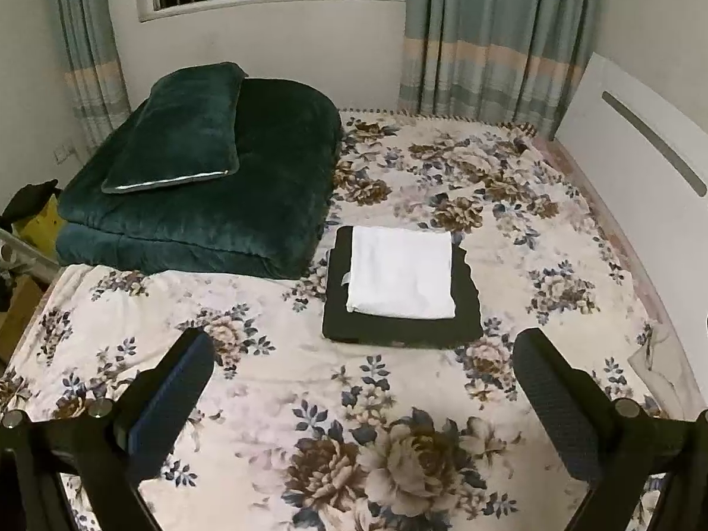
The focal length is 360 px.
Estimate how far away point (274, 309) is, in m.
0.790
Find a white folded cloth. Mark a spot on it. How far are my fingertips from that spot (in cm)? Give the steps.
Where the fingertips would meet: pixel (361, 314), depth ≈ 13.1 cm
White folded cloth: pixel (400, 272), depth ≈ 70.2 cm
Forward = object depth - fingertip depth = 70.2 - 13.1 = 57.1 cm
Right of the fingertips ≈ 7.5 cm
Down from the fingertips ≈ 6.8 cm
Total distance = sqrt(forward^2 + right^2 + down^2) = sqrt(57.1^2 + 7.5^2 + 6.8^2) = 58.0 cm
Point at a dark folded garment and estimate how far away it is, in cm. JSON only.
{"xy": [400, 320], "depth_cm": 68.1}
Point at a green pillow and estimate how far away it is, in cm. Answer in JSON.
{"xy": [181, 129], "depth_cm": 91.8}
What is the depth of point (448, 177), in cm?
116.8
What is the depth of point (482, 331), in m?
0.700
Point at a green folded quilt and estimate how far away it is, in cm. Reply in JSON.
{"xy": [217, 200], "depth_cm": 84.7}
